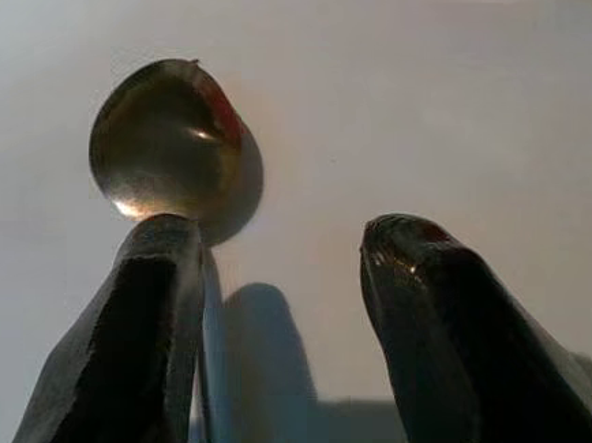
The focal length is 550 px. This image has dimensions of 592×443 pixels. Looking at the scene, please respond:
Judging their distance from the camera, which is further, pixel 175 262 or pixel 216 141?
pixel 216 141

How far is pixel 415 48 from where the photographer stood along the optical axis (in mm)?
234

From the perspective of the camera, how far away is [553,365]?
66mm

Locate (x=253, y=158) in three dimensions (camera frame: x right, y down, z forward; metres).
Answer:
(-0.014, -0.020, 0.176)

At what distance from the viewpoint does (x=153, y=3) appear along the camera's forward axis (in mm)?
231

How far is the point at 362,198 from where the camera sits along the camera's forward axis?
0.171 metres

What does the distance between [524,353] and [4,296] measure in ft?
0.387

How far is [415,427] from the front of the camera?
0.280ft

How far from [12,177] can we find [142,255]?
9.8 cm

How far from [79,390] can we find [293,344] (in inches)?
3.13

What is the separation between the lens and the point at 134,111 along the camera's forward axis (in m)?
0.151

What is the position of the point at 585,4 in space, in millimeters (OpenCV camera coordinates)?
(140, -105, 277)

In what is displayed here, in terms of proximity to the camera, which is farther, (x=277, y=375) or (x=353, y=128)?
(x=353, y=128)

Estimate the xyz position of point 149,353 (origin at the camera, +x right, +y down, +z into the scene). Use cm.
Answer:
(-1.7, 1.6, 6.4)

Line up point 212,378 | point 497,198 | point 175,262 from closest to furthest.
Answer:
point 175,262 → point 212,378 → point 497,198

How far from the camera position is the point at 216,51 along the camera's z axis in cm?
21.3

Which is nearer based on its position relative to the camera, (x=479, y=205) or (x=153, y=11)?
(x=479, y=205)

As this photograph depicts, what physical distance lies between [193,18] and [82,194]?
0.352 ft

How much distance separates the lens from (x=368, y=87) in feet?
0.687

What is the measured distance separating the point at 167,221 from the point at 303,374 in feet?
0.168

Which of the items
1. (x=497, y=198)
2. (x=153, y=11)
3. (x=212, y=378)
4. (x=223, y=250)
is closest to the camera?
(x=212, y=378)

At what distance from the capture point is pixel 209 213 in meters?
0.152

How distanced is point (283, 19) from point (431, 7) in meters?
0.073
